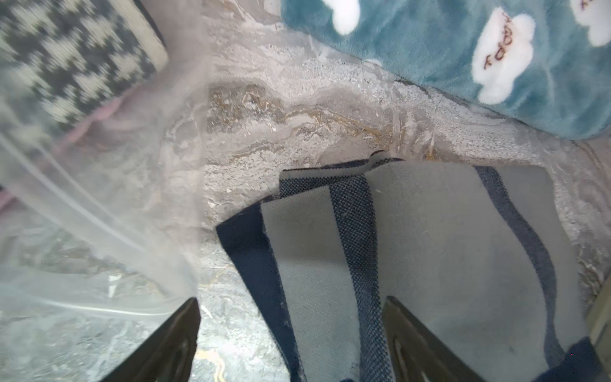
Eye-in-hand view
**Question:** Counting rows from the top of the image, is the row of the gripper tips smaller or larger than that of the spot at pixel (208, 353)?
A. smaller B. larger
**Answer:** A

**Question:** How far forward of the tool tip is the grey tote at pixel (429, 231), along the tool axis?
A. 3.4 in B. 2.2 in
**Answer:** B

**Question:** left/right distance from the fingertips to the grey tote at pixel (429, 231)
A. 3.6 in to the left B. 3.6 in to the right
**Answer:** B

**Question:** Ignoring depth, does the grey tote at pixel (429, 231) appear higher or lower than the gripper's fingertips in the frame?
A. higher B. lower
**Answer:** A

